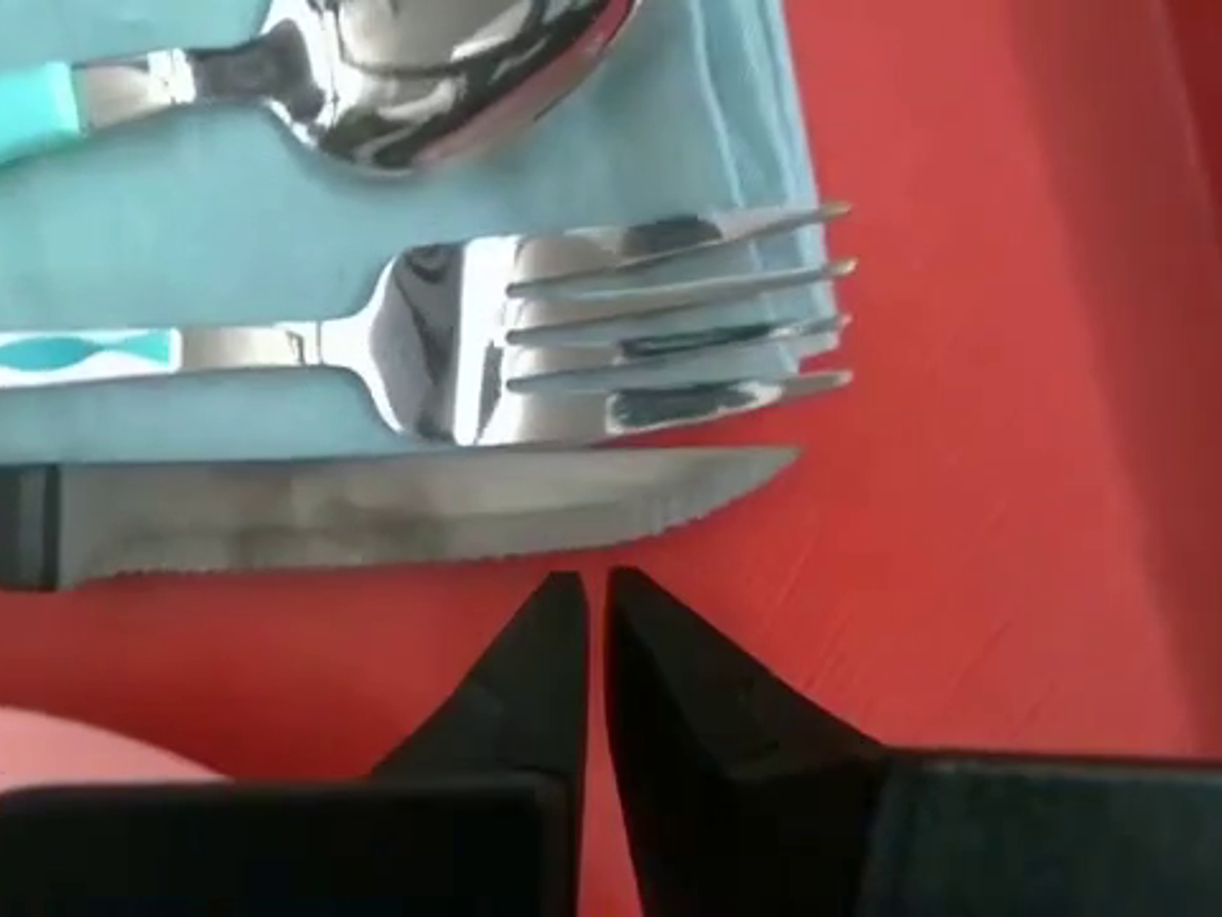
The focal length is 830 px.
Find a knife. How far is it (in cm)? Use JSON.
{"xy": [54, 526], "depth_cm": 12.2}
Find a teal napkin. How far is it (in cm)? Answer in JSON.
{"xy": [179, 225], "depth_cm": 12.4}
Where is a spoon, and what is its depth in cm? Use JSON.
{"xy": [400, 80], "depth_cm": 11.4}
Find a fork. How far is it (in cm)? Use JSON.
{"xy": [451, 357], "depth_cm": 11.5}
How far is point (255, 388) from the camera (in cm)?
12.2
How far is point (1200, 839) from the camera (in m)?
0.034
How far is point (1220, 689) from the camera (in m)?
0.102
